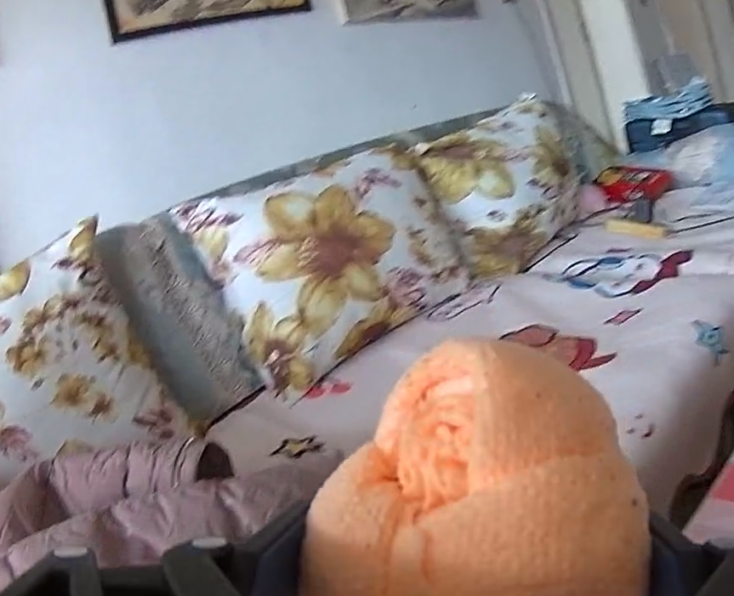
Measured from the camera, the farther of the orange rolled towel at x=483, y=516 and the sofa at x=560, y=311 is the sofa.
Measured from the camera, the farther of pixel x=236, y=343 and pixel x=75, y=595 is pixel x=236, y=343.
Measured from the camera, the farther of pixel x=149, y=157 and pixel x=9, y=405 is pixel x=149, y=157.
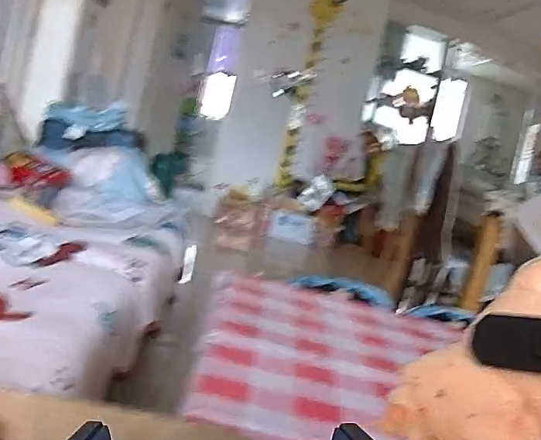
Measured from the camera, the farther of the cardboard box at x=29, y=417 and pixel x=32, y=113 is pixel x=32, y=113.
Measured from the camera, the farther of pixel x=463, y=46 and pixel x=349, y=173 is pixel x=463, y=46.
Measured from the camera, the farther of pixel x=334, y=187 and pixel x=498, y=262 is pixel x=334, y=187.
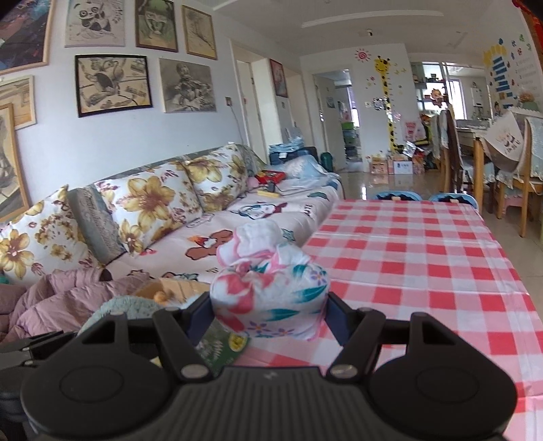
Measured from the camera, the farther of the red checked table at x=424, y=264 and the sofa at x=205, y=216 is the sofa.
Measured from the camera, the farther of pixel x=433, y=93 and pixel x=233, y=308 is pixel x=433, y=93.
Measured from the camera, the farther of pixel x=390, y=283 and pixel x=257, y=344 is pixel x=390, y=283.
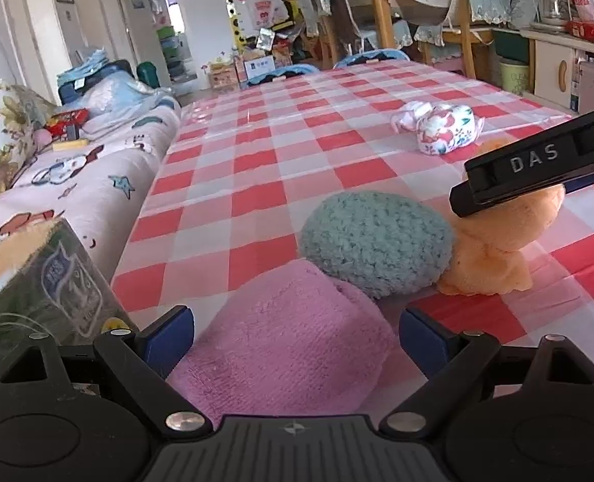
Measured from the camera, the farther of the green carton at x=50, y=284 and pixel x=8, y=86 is pixel x=8, y=86.
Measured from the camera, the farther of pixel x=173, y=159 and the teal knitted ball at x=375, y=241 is pixel x=173, y=159.
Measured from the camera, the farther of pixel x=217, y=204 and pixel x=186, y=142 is pixel x=186, y=142.
